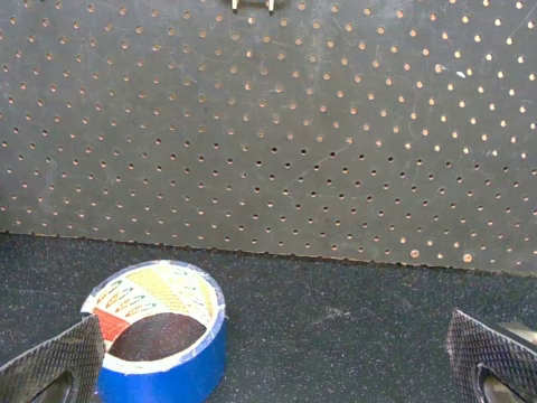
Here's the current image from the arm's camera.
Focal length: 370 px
Tell me how far the end effector's fingertips are from the tape roll near (158, 325). Roughly is fine.
Answer: 21 cm.
Side of the pegboard near (368, 146) with respect to the end effector: left or right?
Answer: Right.
How much does the wrist need to advance for the fingertips to be even with the pegboard near (368, 146)? Roughly is fine.
Answer: 23 cm.
